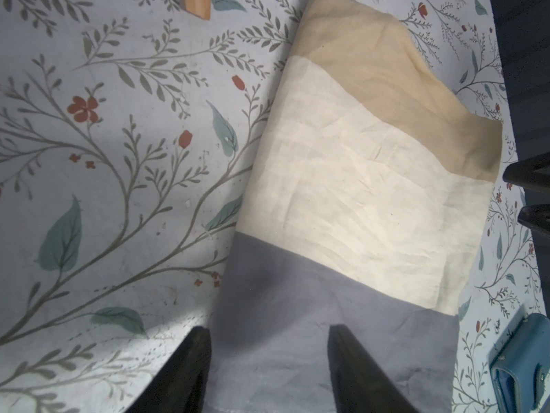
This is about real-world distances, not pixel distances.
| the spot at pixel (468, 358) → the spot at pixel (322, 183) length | 25.5cm |
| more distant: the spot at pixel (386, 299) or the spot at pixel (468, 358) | the spot at pixel (468, 358) |
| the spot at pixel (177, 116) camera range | 12.8cm |
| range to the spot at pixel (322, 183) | 14.4cm |
